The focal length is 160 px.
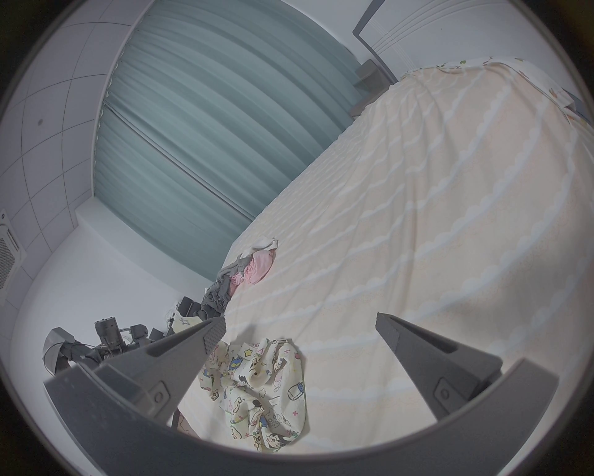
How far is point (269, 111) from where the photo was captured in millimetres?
1064

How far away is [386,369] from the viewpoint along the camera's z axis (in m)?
0.140

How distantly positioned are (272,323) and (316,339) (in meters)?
0.157

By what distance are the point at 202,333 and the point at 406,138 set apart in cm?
47.4

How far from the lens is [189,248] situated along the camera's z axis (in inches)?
80.36

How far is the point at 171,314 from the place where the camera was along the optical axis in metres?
1.836

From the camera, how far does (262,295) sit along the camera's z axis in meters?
0.491

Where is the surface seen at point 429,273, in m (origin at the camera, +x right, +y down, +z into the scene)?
(0.173, 0.045, 0.168)

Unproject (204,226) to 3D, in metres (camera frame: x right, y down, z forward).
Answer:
(-1.126, -0.140, 1.800)

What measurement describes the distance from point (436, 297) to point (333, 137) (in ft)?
4.556

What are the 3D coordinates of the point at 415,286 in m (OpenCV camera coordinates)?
(0.154, 0.063, 0.173)

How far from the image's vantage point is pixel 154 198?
60.86 inches

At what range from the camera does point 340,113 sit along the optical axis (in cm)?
110.4

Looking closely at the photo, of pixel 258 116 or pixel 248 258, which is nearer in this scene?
pixel 248 258

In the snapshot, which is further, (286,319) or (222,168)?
(222,168)

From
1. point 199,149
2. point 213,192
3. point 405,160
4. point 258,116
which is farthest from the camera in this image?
point 213,192

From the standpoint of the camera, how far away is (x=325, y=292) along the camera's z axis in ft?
0.992

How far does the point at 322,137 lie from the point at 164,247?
2.629m

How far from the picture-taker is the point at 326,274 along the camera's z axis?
331mm

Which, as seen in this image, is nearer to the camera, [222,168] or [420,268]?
[420,268]

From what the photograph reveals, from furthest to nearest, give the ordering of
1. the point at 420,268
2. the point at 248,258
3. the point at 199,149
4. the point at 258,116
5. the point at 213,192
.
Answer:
the point at 213,192 → the point at 199,149 → the point at 258,116 → the point at 248,258 → the point at 420,268

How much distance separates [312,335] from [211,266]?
7.976 feet

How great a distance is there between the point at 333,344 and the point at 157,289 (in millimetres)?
2781
